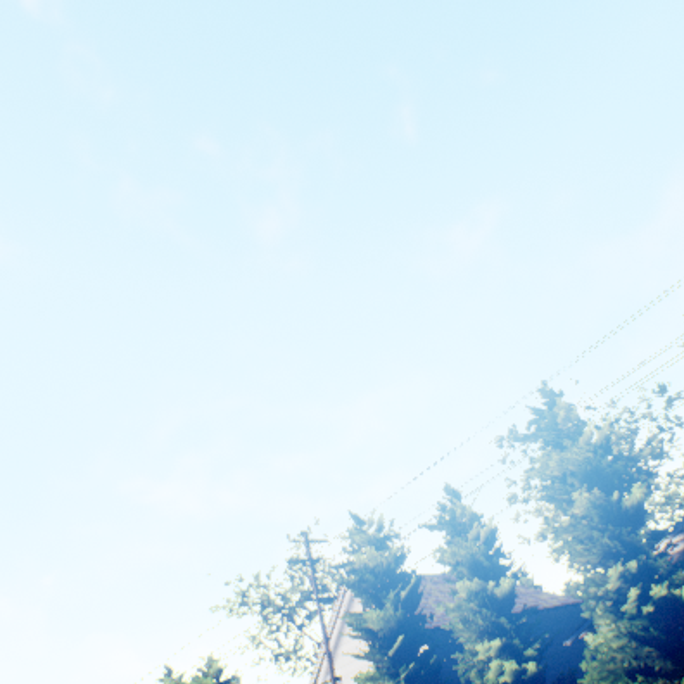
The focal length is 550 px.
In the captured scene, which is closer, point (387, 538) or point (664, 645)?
point (664, 645)

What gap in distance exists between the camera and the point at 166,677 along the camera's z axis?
1461 inches

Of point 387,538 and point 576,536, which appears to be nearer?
point 576,536

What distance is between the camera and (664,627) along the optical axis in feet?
40.9

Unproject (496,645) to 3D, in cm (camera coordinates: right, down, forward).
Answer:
(507, 1002, 1647)

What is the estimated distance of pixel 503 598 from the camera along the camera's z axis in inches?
697

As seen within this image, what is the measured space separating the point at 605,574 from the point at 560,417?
509cm

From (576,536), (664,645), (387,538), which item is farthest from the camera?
(387,538)

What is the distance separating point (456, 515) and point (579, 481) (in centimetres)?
555

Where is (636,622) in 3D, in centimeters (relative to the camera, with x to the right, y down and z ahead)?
(785, 754, 1293)

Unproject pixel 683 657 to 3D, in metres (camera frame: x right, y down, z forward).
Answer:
(9.00, 8.38, 12.53)

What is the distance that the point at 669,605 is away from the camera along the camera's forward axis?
12.9 metres

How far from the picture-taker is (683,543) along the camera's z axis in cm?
1651

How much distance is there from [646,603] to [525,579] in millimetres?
50140

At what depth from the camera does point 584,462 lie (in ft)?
50.8

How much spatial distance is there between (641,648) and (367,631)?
11880mm

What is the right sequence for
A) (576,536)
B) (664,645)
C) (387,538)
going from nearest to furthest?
(664,645) < (576,536) < (387,538)

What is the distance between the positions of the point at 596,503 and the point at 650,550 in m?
2.21

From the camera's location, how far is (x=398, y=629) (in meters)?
21.1

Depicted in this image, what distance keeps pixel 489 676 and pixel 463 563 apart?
3.74 m

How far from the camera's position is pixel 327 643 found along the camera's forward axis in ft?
69.9

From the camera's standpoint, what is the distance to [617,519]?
14.8 metres

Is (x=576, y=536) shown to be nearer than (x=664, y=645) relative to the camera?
No
